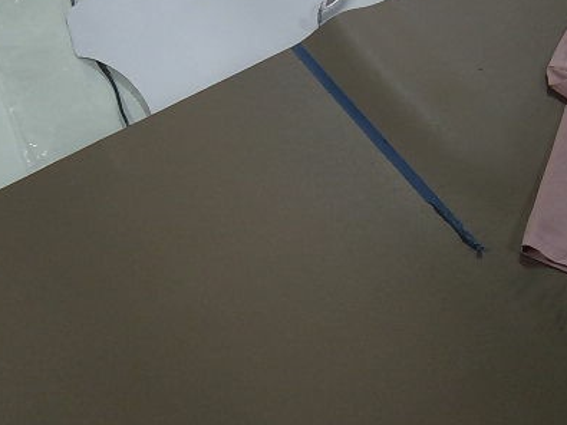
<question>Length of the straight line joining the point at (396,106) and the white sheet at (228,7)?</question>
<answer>around 300 millimetres</answer>
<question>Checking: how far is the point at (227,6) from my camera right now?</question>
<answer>around 774 millimetres</answer>
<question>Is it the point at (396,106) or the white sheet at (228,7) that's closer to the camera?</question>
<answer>the point at (396,106)</answer>
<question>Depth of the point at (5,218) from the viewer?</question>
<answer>around 525 millimetres</answer>
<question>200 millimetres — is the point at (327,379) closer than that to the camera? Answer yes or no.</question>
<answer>no</answer>
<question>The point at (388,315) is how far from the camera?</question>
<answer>around 476 millimetres</answer>
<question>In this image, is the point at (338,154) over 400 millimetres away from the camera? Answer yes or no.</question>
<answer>yes</answer>
